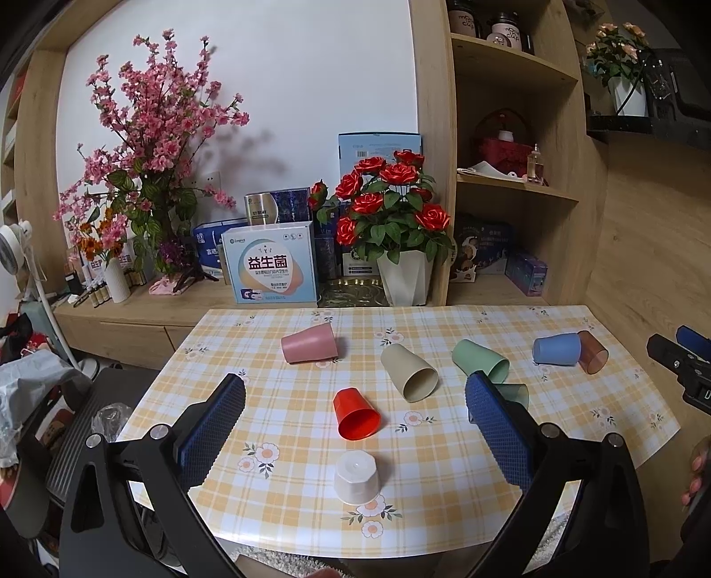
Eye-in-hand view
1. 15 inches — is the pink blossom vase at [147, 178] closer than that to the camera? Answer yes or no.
No
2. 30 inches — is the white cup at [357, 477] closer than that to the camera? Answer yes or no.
Yes
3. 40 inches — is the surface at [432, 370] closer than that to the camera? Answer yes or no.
Yes
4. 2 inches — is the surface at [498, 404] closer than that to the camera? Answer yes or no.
No
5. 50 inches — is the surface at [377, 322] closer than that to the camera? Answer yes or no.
Yes
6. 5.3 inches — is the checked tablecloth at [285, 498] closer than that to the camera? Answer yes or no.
No
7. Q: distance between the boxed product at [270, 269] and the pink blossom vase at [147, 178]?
About 24.2 inches
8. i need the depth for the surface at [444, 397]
About 17.6 inches
